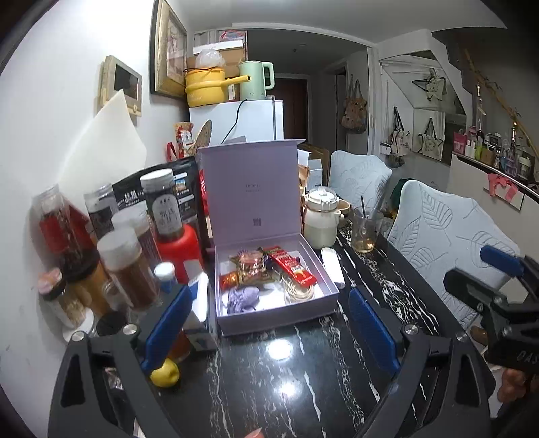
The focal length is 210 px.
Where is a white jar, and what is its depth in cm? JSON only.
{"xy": [320, 216], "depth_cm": 50.0}
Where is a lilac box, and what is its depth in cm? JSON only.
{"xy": [251, 180], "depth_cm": 45.9}
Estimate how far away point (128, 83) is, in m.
0.38
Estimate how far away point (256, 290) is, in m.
0.40
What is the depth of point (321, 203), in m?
0.49
